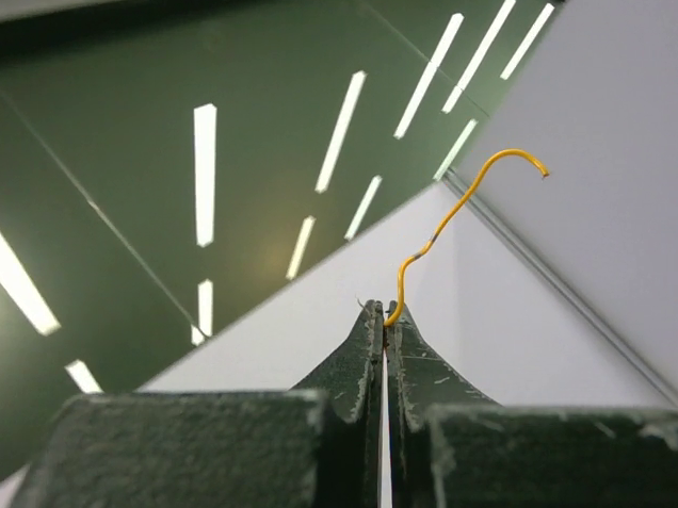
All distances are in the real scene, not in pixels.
The vector from the point at (x=133, y=103) to the point at (x=651, y=91) has a length of 2.09 meters.
The point at (x=651, y=91) is at a depth of 0.70 meters.
Relative to the point at (x=23, y=391), the point at (x=133, y=103) is further back by 0.64 meters.
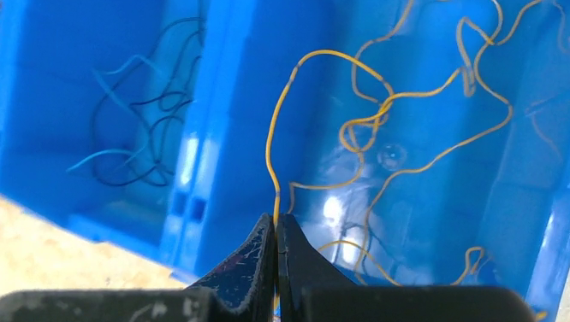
The vector from the point at (x=373, y=231) to the point at (x=98, y=57) has a length of 0.23 meters.
The point at (x=193, y=12) is at a depth of 0.30 meters.
Relative to the point at (x=251, y=108), the point at (x=98, y=57) is further back by 0.08 meters.
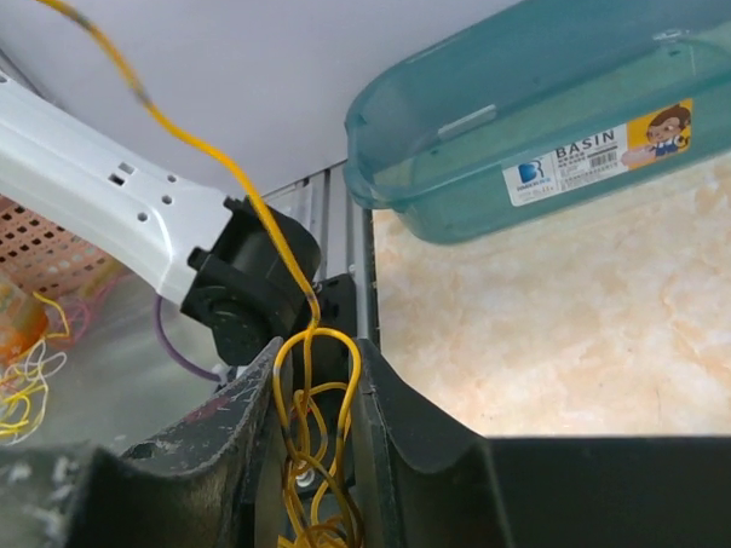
The vector from the point at (x=628, y=133) to the point at (x=455, y=373) has a length of 0.20 meters.
The point at (x=387, y=144) is at a depth of 0.56 meters.
Relative to the point at (x=140, y=240), the point at (x=105, y=28) is further back by 0.23 meters.
